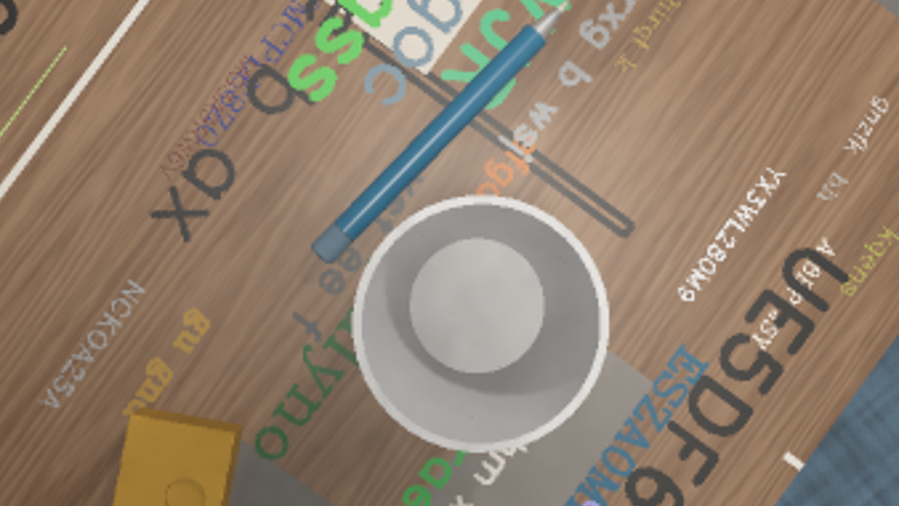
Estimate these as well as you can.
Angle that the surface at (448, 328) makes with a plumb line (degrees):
90°
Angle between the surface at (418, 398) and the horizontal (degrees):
80°
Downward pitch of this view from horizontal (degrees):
88°
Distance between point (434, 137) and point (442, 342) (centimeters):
8.4 centimetres
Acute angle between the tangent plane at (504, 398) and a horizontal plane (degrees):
80°
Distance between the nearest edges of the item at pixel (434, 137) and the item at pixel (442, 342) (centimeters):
2.2 centimetres
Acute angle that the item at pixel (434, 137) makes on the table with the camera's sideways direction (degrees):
46°
